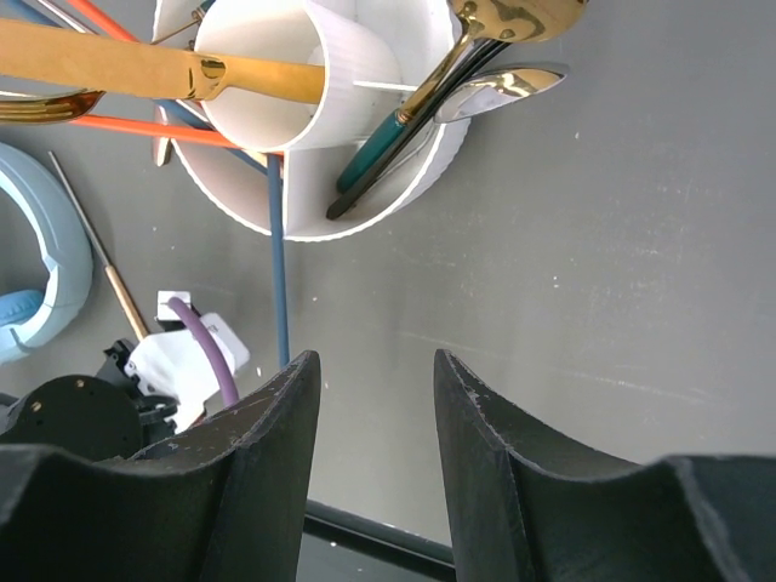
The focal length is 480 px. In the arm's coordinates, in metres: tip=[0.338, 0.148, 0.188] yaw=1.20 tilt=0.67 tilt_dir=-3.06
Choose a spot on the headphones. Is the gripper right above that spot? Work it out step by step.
Headphones: at (33, 315)
Spot straight below the gripper: (466, 256)
Gap right in the picture: about -0.362 m
Gap up in the picture: about -0.073 m
Picture right, in the arm's axes = (cos(yaw), sin(yaw)) = (cos(1.20), sin(1.20)) = (0.362, 0.932)
Picture up, in the arm's axes = (-sin(yaw), cos(yaw)) = (-0.932, 0.362)
Move = gap right * picture right + gap up * picture up = -0.362 * (0.362, 0.932) + (-0.073) * (-0.932, 0.362) = (-0.063, -0.364) m
New position = tip + move = (0.338, 0.148) + (-0.063, -0.364) = (0.275, -0.216) m
Length of the move = sqrt((-0.063)^2 + (-0.364)^2) = 0.369 m
Lined up (within 0.02 m)? 0.369 >= 0.02, so no
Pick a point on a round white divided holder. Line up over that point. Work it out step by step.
Round white divided holder: at (418, 27)
Spot straight below the gripper: (466, 256)
Gap right in the picture: about -0.027 m
Gap up in the picture: about 0.127 m
Picture right, in the arm's axes = (cos(yaw), sin(yaw)) = (cos(1.20), sin(1.20)) = (0.362, 0.932)
Picture up, in the arm's axes = (-sin(yaw), cos(yaw)) = (-0.932, 0.362)
Move = gap right * picture right + gap up * picture up = -0.027 * (0.362, 0.932) + 0.127 * (-0.932, 0.362) = (-0.128, 0.021) m
New position = tip + move = (0.338, 0.148) + (-0.128, 0.021) = (0.210, 0.169) m
Length of the move = sqrt((-0.128)^2 + 0.021^2) = 0.130 m
Lined up before the move (within 0.02 m)? 0.130 >= 0.02, so no
